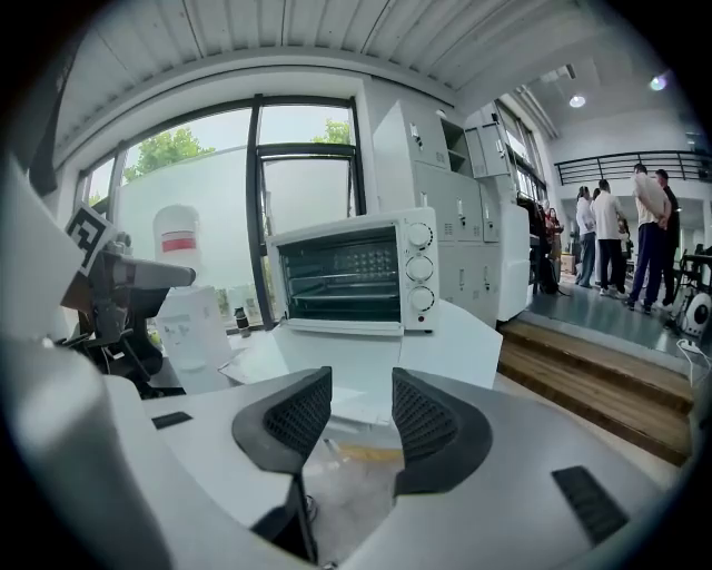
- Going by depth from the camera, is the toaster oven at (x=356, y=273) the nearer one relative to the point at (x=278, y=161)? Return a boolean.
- true
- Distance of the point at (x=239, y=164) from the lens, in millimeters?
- approx. 1037 mm
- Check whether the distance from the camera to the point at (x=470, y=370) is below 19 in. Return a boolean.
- true
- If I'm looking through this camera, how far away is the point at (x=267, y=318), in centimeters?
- approx. 126.2 cm
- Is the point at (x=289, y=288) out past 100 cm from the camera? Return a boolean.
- false
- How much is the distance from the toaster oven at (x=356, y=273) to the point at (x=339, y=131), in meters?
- approx. 1.606 m
